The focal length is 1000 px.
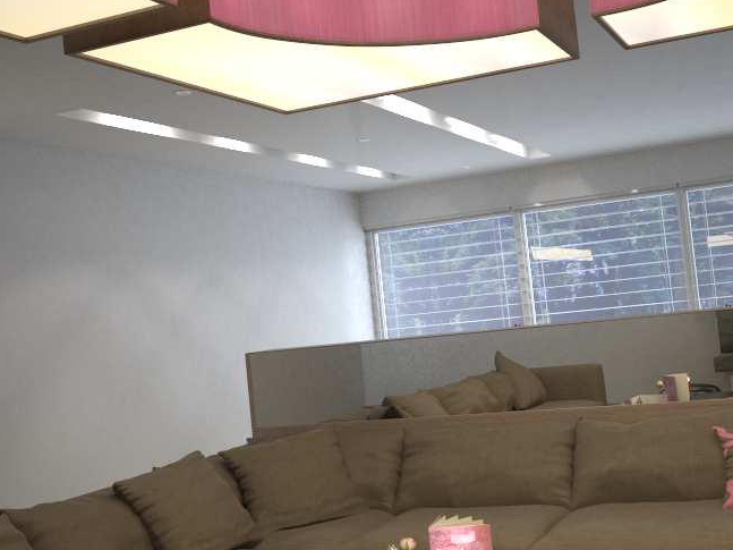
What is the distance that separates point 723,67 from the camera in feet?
21.0

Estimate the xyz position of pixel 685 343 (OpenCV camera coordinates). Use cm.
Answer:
(117, 25, 358)

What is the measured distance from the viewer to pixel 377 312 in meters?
11.4

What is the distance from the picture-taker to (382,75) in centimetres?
333

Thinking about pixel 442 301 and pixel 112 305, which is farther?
pixel 442 301

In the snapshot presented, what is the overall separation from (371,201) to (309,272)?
4.96 feet

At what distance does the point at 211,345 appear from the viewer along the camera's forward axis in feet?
28.1

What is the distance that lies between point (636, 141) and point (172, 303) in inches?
177

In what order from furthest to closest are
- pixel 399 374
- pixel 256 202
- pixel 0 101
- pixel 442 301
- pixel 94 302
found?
1. pixel 442 301
2. pixel 256 202
3. pixel 94 302
4. pixel 0 101
5. pixel 399 374

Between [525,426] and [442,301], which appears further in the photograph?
[442,301]

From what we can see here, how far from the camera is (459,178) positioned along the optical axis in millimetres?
10847

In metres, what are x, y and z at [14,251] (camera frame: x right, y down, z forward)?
(-2.29, -0.16, 6.75)

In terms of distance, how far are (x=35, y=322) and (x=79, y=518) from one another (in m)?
4.06

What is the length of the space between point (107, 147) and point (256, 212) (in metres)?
2.27

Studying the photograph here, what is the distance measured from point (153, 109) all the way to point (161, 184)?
201 centimetres

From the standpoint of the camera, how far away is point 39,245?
6.95 m

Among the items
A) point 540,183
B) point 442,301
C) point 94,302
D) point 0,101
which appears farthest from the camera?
point 442,301

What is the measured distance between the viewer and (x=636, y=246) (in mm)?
10168

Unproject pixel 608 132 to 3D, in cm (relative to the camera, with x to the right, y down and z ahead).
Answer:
(213, -126, 864)

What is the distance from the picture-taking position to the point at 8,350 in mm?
6620

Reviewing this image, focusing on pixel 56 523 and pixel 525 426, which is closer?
pixel 56 523

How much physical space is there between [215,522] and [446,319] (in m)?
7.97

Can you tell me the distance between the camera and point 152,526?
10.4 ft
